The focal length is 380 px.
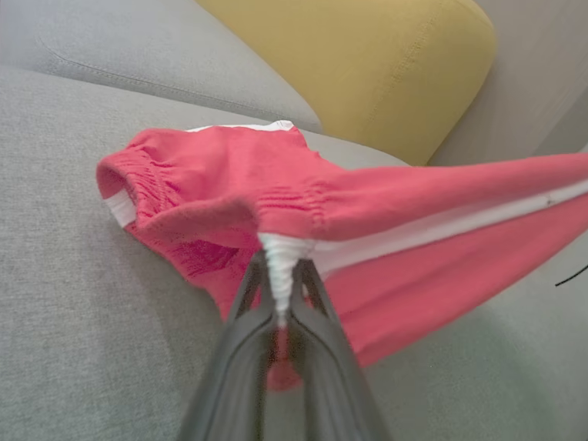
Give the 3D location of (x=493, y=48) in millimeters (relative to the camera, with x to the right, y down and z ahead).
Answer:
(446, -385, 854)

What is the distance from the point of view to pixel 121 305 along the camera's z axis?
17.8cm

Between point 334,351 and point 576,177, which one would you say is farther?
point 576,177

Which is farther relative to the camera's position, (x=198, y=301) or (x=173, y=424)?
(x=198, y=301)

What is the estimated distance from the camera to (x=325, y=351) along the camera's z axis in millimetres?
73

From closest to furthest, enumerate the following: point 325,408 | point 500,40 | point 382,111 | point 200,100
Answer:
point 325,408
point 200,100
point 382,111
point 500,40

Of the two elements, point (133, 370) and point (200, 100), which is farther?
point (200, 100)

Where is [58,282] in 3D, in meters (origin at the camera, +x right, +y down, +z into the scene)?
(-0.111, 0.029, 0.170)

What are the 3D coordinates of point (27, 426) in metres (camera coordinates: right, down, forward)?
(-0.096, 0.074, 0.126)

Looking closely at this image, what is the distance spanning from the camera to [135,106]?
1.177ft

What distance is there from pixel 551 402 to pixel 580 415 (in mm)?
53

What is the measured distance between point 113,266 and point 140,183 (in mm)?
47

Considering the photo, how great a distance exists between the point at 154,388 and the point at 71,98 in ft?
0.897

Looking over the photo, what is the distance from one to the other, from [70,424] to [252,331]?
108 millimetres

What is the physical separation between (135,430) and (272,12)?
114.6 cm

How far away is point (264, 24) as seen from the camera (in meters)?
1.102

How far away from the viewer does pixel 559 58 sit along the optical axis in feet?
2.696

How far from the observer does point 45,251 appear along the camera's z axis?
0.589 feet

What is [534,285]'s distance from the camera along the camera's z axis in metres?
0.486

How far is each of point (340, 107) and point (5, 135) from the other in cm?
71.7

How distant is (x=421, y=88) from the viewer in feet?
2.651

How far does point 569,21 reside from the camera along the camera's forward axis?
80.6 centimetres

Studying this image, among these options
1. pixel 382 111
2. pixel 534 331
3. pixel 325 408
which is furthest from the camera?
pixel 382 111
